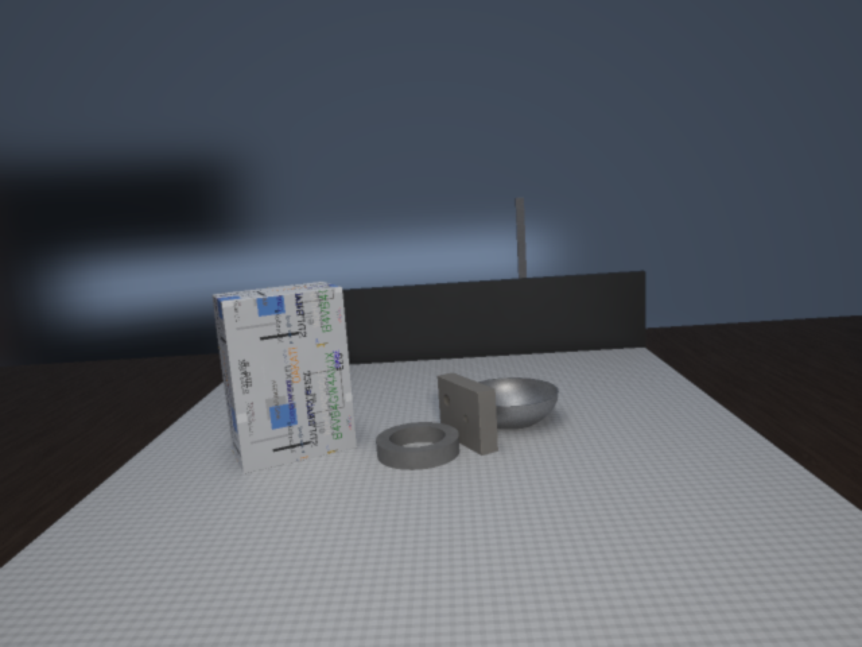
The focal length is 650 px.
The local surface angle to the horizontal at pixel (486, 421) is 90 deg.
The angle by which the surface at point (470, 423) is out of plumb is 2 deg.
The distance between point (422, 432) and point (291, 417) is 0.183 m.
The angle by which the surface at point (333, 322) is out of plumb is 0 deg.
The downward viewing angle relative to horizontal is 11 deg.
